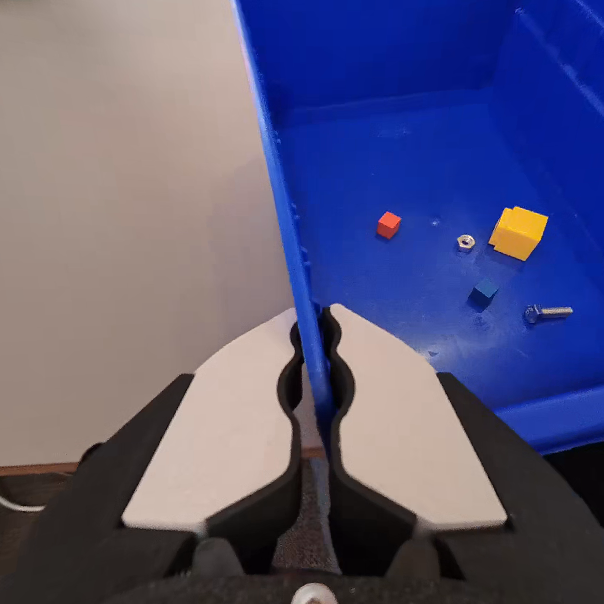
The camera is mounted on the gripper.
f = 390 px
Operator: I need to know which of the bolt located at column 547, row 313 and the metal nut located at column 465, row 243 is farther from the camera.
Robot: metal nut
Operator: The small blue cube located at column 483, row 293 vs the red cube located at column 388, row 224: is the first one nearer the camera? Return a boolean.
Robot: True
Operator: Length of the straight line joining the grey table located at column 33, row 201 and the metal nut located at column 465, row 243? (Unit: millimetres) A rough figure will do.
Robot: 338
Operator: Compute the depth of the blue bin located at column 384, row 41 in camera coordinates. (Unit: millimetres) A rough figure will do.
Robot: 290
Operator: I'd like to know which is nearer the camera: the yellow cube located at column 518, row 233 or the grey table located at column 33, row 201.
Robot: yellow cube
